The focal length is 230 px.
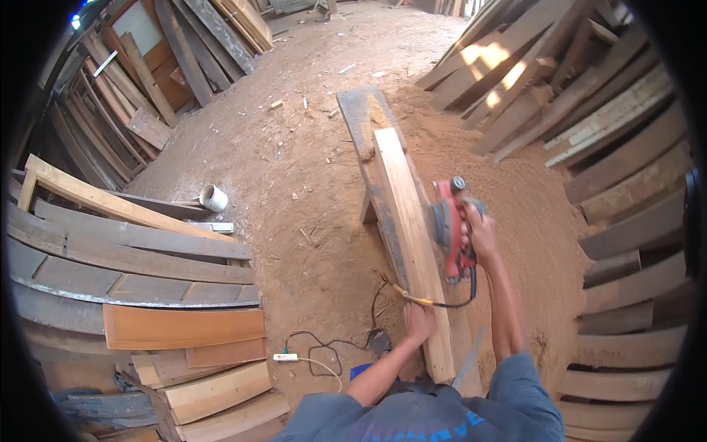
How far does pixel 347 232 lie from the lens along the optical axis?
1414 mm

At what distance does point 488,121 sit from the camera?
1.043m

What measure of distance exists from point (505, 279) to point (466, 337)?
1.286 feet

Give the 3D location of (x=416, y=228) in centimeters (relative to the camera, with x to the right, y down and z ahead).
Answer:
(17.7, 1.2, 62.0)

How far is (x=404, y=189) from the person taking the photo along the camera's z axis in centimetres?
64.8

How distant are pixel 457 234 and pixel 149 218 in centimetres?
128.3

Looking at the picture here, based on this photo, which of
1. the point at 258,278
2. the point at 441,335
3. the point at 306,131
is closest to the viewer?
the point at 441,335

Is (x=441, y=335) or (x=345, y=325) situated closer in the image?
(x=441, y=335)

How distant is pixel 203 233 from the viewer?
1210mm

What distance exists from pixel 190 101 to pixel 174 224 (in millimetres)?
2236

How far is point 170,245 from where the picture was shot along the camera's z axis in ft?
2.967

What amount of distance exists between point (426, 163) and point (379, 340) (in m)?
1.185

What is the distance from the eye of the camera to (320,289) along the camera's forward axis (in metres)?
1.391

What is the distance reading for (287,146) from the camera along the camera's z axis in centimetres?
172.4

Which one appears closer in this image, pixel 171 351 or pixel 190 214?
pixel 171 351

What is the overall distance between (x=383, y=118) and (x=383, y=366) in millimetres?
826

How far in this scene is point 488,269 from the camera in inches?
16.13

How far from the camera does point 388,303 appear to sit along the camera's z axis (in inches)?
51.23

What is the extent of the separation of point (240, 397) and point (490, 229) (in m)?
1.425

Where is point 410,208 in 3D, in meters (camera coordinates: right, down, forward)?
(0.161, -0.047, 0.634)

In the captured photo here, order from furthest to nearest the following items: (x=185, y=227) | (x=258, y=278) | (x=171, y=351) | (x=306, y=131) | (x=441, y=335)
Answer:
(x=306, y=131) > (x=258, y=278) > (x=185, y=227) > (x=171, y=351) > (x=441, y=335)

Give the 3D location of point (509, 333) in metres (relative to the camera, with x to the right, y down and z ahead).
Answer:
(0.303, 0.212, 0.328)
